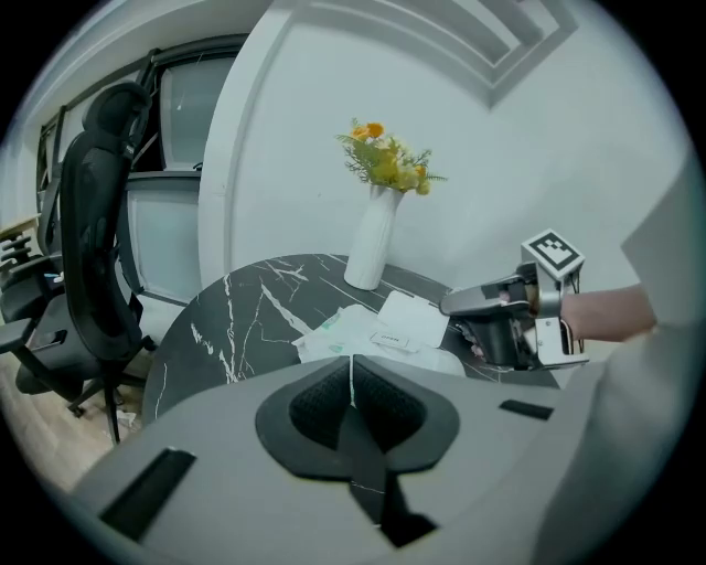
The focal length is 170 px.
Input: closer to camera: the spot at (227, 283) or the spot at (246, 216)?
a) the spot at (227, 283) b) the spot at (246, 216)
Output: a
Input: How far is the spot at (329, 403) from me, looking through this camera?
a) 5.2 cm b) 2.5 cm c) 3.6 cm d) 7.6 cm
Output: d
Input: I want to know how far the spot at (335, 343) is from the camera.
a) 16.6 cm b) 11.3 cm
Output: a
Input: What's the distance from my viewpoint to the spot at (277, 155)?
a) 15.1 cm b) 8.8 cm c) 44.9 cm d) 26.1 cm
Output: c
